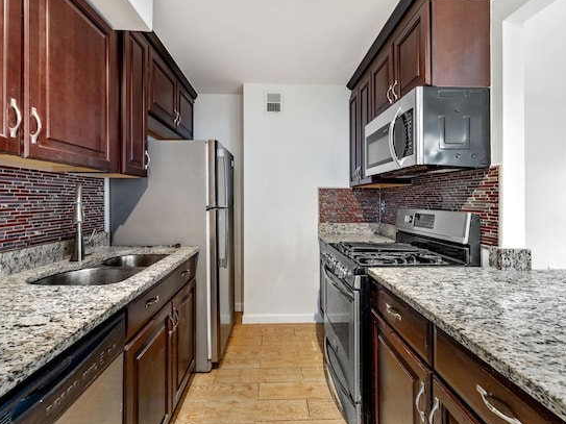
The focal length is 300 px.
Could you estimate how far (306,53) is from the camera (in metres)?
2.41

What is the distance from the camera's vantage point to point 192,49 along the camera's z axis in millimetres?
2306

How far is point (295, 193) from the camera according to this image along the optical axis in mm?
3118

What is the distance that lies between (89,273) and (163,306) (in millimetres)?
468

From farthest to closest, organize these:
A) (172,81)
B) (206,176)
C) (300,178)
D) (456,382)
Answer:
(300,178)
(172,81)
(206,176)
(456,382)

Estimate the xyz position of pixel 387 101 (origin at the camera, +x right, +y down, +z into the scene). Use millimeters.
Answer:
(693, -742, 2059)

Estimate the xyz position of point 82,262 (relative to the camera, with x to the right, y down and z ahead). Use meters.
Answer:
(-1.12, 0.28, 1.66)

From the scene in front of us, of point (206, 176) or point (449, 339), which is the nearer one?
point (449, 339)

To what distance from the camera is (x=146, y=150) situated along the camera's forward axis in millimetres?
1997

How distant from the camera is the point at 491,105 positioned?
1.56 metres

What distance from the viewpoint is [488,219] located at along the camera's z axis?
1.58 meters

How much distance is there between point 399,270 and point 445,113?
32.2 inches

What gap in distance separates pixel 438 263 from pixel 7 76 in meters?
1.98

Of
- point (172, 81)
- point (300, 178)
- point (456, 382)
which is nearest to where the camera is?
point (456, 382)

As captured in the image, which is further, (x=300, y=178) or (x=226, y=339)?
(x=300, y=178)

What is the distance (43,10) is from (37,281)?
3.64 feet

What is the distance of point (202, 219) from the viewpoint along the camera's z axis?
2130 mm

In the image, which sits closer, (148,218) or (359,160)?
(148,218)

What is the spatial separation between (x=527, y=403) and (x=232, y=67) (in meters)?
2.77

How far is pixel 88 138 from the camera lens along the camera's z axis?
54.4 inches

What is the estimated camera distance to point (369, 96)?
2.43m

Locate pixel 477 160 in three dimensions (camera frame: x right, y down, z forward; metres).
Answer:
(0.97, -0.26, 1.56)

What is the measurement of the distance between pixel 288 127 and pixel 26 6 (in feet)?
7.54
